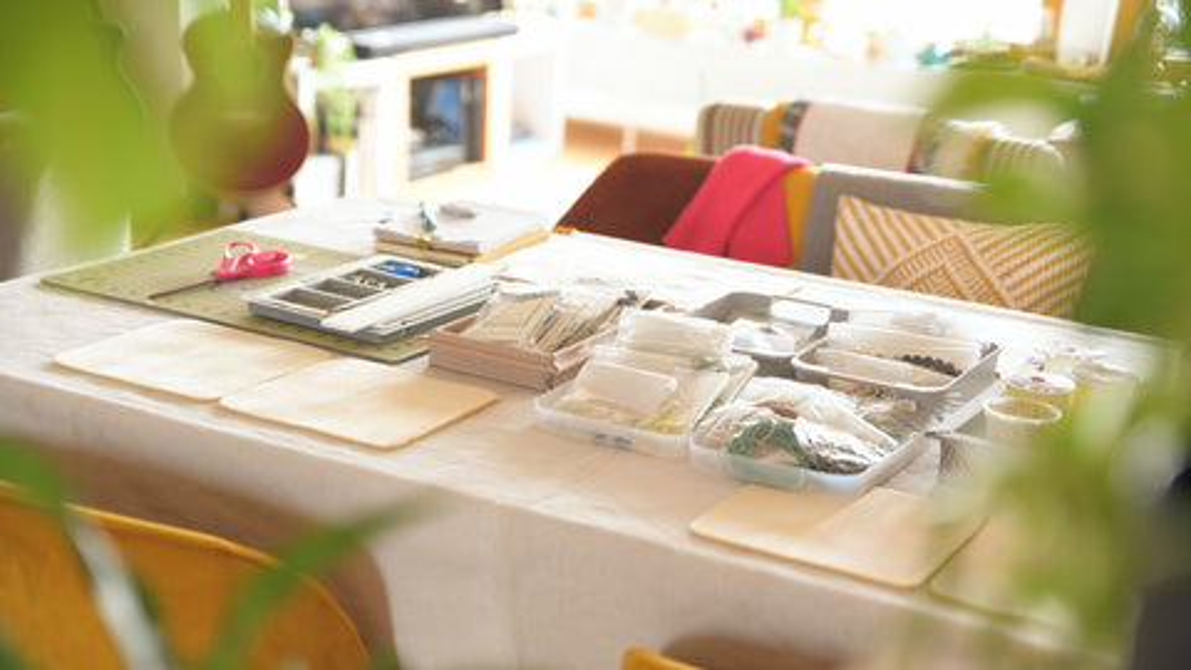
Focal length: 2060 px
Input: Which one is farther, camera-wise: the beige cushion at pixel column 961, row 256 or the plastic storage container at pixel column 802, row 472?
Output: the beige cushion
